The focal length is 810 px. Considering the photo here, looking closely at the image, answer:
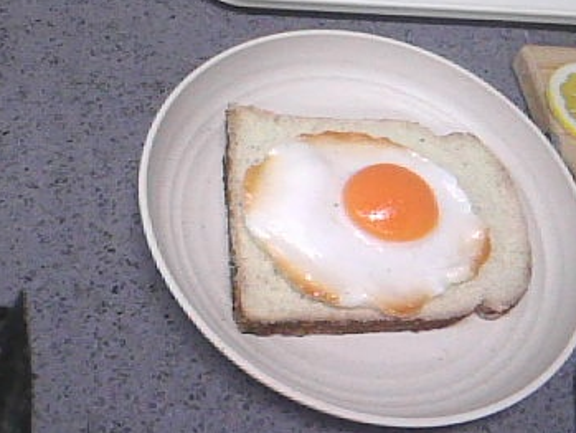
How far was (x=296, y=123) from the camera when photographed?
365 millimetres

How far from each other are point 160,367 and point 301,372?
2.08 inches

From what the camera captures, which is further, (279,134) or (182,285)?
(279,134)

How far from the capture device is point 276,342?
320 millimetres

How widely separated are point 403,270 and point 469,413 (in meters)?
0.061

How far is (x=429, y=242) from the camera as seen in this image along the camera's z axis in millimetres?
338

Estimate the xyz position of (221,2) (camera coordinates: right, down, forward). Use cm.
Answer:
(-3.5, -11.5, 42.9)

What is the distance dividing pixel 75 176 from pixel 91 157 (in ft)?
0.039

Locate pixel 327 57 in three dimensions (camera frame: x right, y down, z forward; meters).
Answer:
(0.020, -0.079, 0.397)

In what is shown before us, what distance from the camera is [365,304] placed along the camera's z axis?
32.1cm

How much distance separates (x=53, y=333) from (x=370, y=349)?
12.3 cm

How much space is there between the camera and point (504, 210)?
0.363 metres

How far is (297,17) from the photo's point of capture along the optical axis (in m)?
0.435

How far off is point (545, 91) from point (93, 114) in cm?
22.9

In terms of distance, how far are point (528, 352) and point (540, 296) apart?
3.1cm

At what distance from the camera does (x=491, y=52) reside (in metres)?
0.453

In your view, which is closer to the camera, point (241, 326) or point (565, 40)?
point (241, 326)

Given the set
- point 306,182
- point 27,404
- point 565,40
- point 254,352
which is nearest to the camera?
point 27,404

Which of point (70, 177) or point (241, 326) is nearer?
point (241, 326)

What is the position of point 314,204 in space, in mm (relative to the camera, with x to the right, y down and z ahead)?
(11, -5, 335)

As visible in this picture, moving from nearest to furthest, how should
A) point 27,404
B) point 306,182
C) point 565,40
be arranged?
point 27,404
point 306,182
point 565,40

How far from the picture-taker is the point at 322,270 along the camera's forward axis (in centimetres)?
32.1

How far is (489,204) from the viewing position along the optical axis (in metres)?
0.363
